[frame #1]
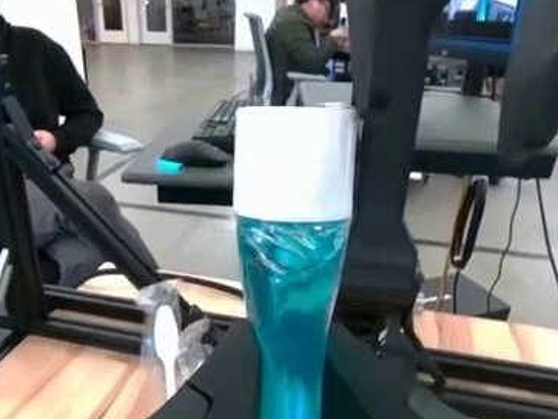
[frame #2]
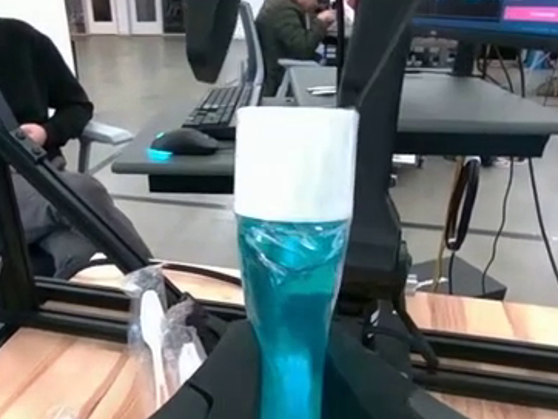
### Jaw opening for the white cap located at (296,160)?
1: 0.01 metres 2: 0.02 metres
2

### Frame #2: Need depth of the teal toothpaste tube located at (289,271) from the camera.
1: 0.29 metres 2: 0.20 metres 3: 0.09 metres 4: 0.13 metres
3

